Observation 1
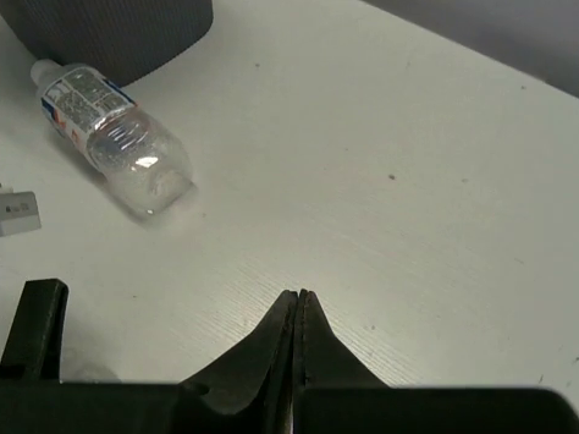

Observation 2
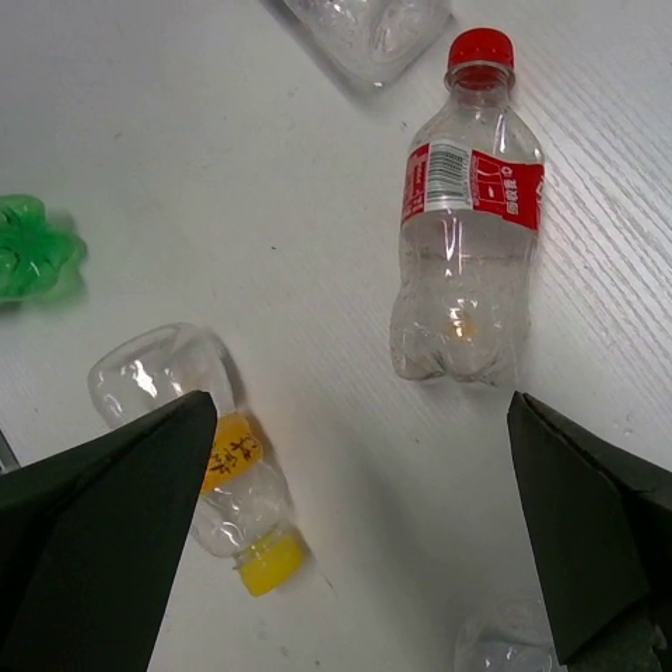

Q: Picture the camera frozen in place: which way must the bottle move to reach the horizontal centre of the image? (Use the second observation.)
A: left
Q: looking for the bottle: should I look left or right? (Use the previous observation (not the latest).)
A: left
